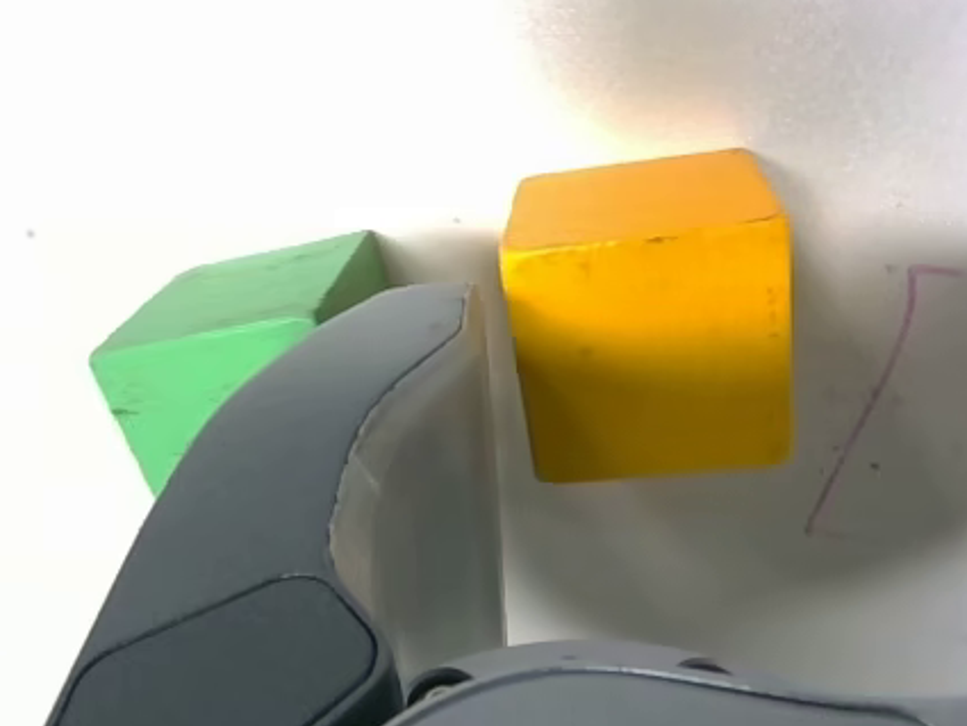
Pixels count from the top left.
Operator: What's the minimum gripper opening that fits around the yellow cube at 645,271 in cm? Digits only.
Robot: 4.0
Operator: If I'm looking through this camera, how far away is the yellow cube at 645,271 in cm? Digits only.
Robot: 12.5
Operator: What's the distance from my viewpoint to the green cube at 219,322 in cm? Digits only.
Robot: 14.0
